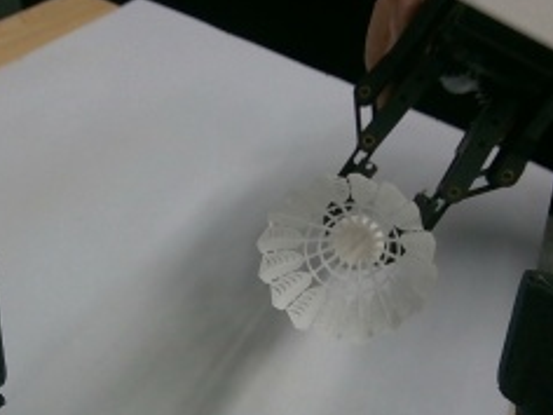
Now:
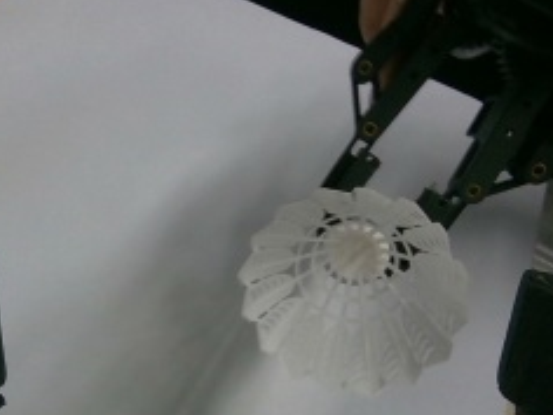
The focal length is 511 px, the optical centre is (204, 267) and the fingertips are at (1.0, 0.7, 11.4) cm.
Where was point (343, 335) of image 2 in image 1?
[342, 303]
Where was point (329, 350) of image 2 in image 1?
[329, 313]
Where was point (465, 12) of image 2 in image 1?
[443, 49]
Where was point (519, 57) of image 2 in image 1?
[488, 85]
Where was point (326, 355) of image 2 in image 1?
[327, 316]
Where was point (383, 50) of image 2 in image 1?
[380, 78]
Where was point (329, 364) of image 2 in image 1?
[328, 322]
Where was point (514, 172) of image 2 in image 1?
[489, 179]
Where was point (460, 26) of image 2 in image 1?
[440, 60]
